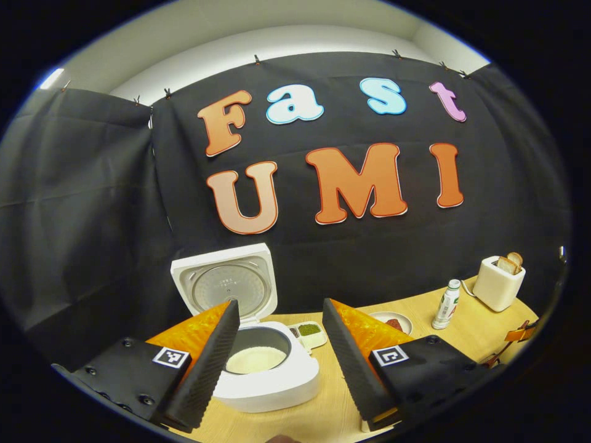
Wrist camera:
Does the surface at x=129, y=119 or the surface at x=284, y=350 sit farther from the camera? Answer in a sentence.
I think the surface at x=129, y=119.
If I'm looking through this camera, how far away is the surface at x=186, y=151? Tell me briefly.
Around 84.0cm.
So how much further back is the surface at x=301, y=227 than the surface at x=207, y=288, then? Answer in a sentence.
It's 35.2cm farther away.
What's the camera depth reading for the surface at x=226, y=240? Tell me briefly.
Looks like 88.0cm.
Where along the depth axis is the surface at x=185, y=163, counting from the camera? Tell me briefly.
About 84.5cm from the camera.
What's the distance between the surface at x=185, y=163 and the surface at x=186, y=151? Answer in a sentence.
That's roughly 7.4cm.
